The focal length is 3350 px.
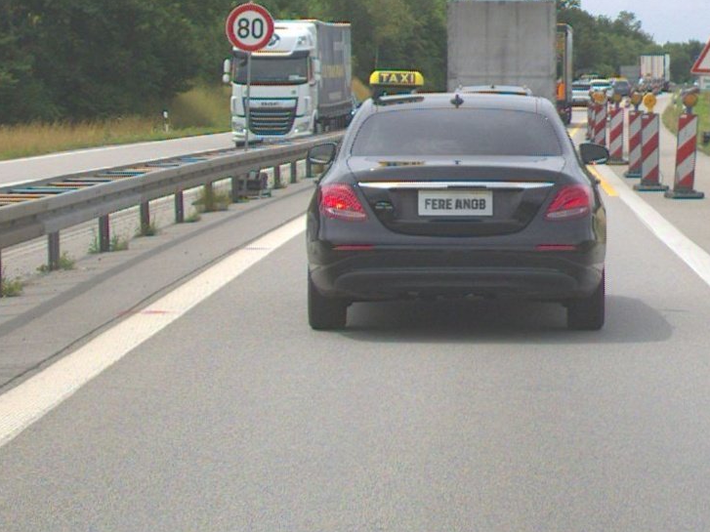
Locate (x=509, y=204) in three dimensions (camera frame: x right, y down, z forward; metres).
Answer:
(0.88, -0.35, 19.02)

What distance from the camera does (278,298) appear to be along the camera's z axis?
23.3m

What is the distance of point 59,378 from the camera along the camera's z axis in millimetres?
17051

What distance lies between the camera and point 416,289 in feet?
62.2

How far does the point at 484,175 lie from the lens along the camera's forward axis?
19.1 metres

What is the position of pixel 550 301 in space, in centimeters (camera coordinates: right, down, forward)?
(112, 20, 1915)

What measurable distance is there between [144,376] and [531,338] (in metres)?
3.23

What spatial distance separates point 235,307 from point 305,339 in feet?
8.85

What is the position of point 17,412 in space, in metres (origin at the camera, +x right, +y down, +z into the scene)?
(-1.53, 0.66, 15.25)

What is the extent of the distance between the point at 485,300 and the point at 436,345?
81cm

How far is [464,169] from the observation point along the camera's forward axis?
18.9m

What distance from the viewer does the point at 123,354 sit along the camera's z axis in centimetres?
1843

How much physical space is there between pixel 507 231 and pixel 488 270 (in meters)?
0.34

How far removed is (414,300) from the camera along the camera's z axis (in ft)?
62.9

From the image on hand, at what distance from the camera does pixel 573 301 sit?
19115 mm

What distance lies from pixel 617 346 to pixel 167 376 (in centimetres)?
317

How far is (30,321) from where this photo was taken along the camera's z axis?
21708 mm

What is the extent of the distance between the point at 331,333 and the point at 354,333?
135mm
